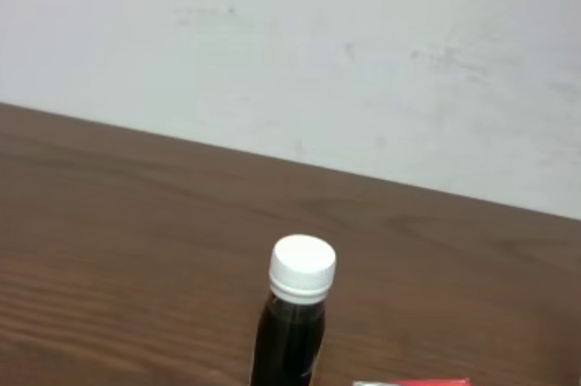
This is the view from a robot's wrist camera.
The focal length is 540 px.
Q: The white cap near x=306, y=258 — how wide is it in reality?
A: ~2.8cm
